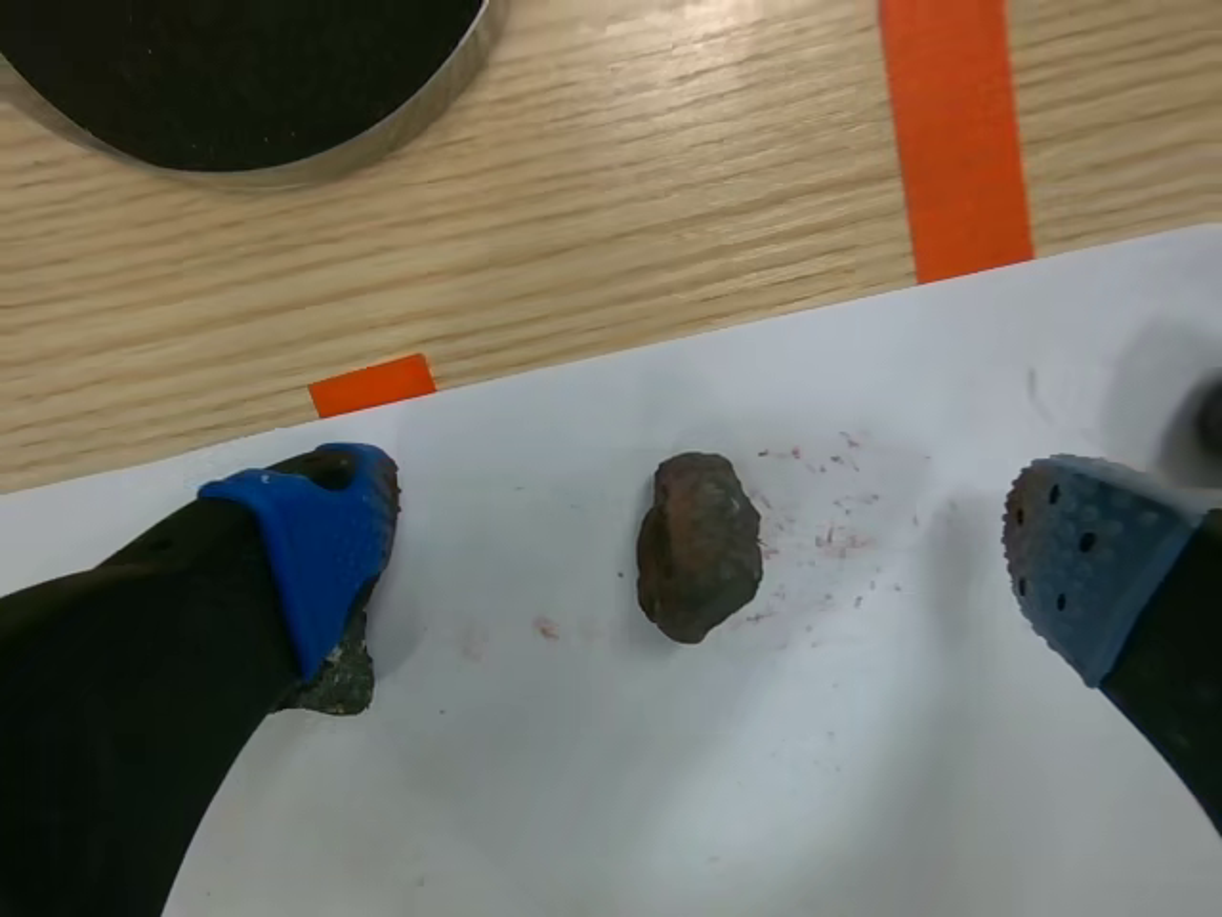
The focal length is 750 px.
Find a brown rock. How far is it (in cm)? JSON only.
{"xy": [699, 543], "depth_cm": 11.1}
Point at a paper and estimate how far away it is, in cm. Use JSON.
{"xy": [860, 765], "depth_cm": 14.1}
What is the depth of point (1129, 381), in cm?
13.1
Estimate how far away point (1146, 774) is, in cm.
14.5
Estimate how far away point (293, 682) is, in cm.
9.4
